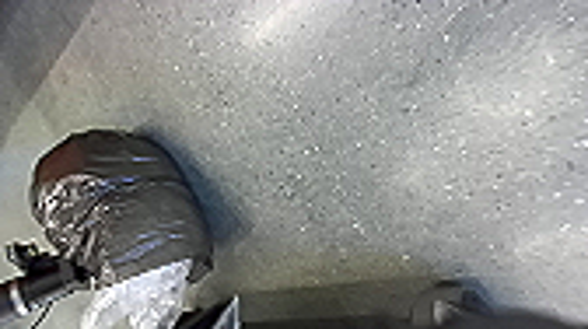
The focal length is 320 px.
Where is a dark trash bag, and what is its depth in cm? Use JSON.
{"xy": [117, 211], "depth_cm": 48.2}
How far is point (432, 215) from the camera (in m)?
0.385
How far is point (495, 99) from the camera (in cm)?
31.3
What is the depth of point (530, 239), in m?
0.341
